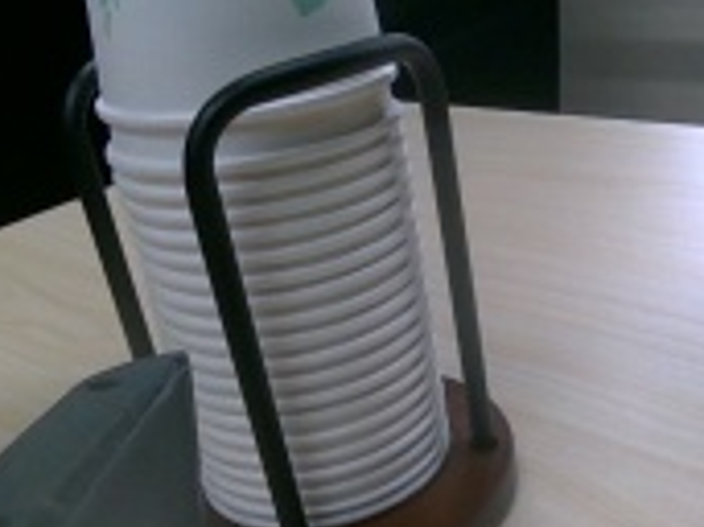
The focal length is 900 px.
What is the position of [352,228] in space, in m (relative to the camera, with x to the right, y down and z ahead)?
(0.001, -0.008, 0.209)

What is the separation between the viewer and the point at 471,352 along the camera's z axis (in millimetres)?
242

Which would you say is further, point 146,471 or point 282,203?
point 282,203

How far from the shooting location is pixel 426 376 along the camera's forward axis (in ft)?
0.773

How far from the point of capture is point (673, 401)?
0.896ft

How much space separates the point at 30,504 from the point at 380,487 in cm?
16.9

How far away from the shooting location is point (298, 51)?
0.196 m

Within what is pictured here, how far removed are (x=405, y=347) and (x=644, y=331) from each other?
0.131 metres

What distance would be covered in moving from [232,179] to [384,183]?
3.7cm

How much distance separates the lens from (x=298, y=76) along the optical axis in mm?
182

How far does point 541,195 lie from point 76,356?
239 millimetres

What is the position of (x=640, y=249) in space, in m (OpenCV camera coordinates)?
(0.127, -0.007, 0.384)

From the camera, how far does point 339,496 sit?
0.741ft

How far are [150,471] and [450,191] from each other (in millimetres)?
152

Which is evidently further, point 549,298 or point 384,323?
point 549,298

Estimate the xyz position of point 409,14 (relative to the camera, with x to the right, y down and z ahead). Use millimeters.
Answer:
(94, -385, 1430)

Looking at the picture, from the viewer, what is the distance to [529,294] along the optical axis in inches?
14.21

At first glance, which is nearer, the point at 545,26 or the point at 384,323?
the point at 384,323

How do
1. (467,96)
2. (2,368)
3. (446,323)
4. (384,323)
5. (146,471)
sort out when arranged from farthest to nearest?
(467,96)
(2,368)
(446,323)
(384,323)
(146,471)

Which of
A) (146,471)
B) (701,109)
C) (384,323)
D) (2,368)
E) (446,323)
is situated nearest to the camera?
(146,471)

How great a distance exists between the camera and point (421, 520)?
22.6cm

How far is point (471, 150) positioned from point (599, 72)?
1.306 meters

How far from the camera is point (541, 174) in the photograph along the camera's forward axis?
0.491 meters
